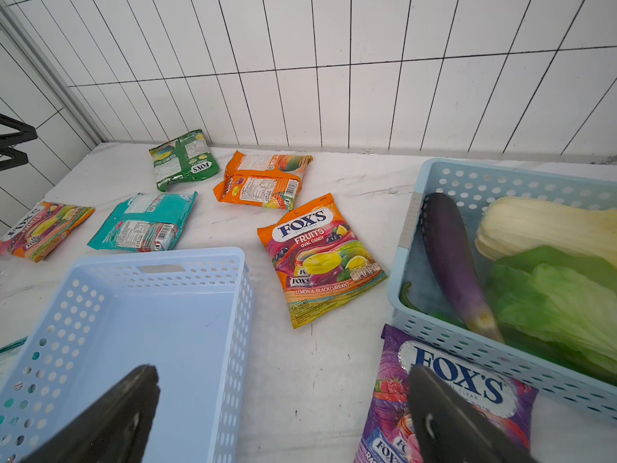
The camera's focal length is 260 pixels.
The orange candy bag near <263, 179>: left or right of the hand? Left
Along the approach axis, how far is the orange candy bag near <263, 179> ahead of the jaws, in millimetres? 403 mm
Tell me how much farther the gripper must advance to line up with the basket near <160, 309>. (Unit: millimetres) 229 mm
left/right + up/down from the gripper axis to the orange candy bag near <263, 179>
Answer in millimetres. Left 39 mm, down 44 mm
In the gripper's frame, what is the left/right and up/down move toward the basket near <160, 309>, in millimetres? Left 181 mm, down 177 mm
